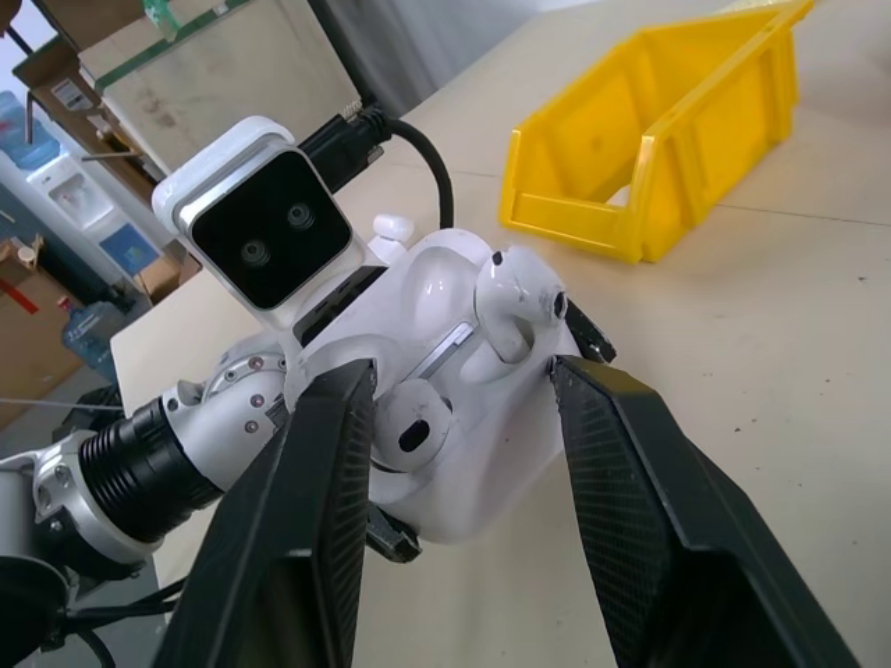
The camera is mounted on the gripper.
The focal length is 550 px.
[request] Does the earbud at (518, 291) measure wider than 0.04 m across? True or false?
[reply] False.
[request] I'd like the distance from the camera to the earbud at (518, 291). In m, please.
[reply] 0.11
